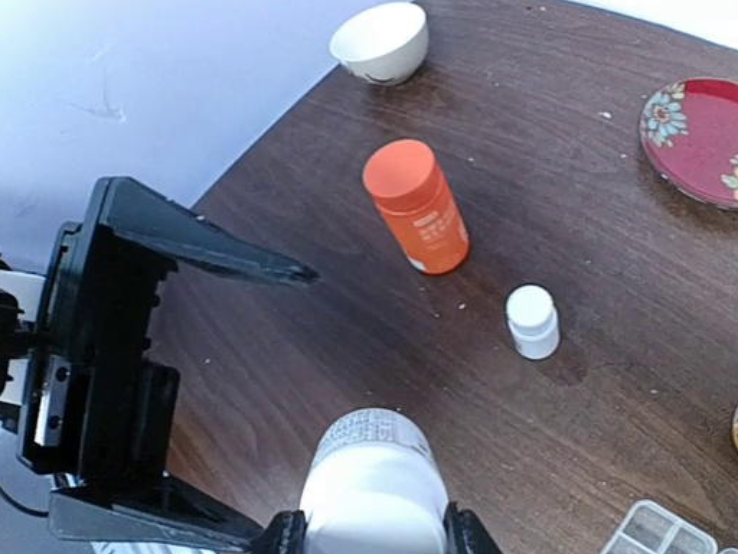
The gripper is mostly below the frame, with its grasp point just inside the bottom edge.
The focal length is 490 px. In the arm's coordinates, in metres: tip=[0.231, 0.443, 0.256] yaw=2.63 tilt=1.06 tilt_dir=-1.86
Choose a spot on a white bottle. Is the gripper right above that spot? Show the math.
White bottle: pixel (375, 494)
Spot straight below the gripper: (375, 532)
Gap right in the picture ≈ 0.006 m
Gap up in the picture ≈ 0.007 m
Picture right, in the arm's axes = (cos(yaw), sin(yaw)) = (cos(2.63), sin(2.63)) = (-0.872, 0.490)
Picture up, in the arm's axes = (-sin(yaw), cos(yaw)) = (-0.490, -0.872)
Move = gap right · picture right + gap up · picture up = 0.006 · (-0.872, 0.490) + 0.007 · (-0.490, -0.872) = (-0.009, -0.003) m
Goal = tip + move = (0.231, 0.443) + (-0.009, -0.003) = (0.222, 0.440) m
Distance to move = √((-0.009)² + (-0.003)²) = 0.009 m
Lined up (within 0.02 m)? 0.009 < 0.02, so yes
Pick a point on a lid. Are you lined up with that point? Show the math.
Lid: pixel (404, 172)
Spot straight below the gripper: (375, 532)
Gap right in the picture ≈ -0.025 m, ignoring height (the point only appears right of the landing spot because of the viewpoint)
Gap up in the picture ≈ 0.233 m
Picture right, in the arm's axes = (cos(yaw), sin(yaw)) = (cos(2.63), sin(2.63)) = (-0.872, 0.490)
Picture up, in the arm's axes = (-sin(yaw), cos(yaw)) = (-0.490, -0.872)
Move = gap right · picture right + gap up · picture up = -0.025 · (-0.872, 0.490) + 0.233 · (-0.490, -0.872) = (-0.092, -0.215) m
Goal = tip + move = (0.231, 0.443) + (-0.092, -0.215) = (0.139, 0.228) m
Distance to move = √((-0.092)² + (-0.215)²) = 0.234 m
Lined up (within 0.02 m)? 0.234 ≥ 0.02, so no
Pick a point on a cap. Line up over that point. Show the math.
Cap: pixel (531, 313)
Spot straight below the gripper: (375, 532)
Gap right in the picture ≈ 0.036 m
Gap up in the picture ≈ 0.137 m
Picture right, in the arm's axes = (cos(yaw), sin(yaw)) = (cos(2.63), sin(2.63)) = (-0.872, 0.490)
Picture up, in the arm's axes = (-sin(yaw), cos(yaw)) = (-0.490, -0.872)
Move = gap right · picture right + gap up · picture up = 0.036 · (-0.872, 0.490) + 0.137 · (-0.490, -0.872) = (-0.099, -0.102) m
Goal = tip + move = (0.231, 0.443) + (-0.099, -0.102) = (0.132, 0.341) m
Distance to move = √((-0.099)² + (-0.102)²) = 0.142 m
Lined up to begin with (within 0.02 m)? 0.142 ≥ 0.02, so no
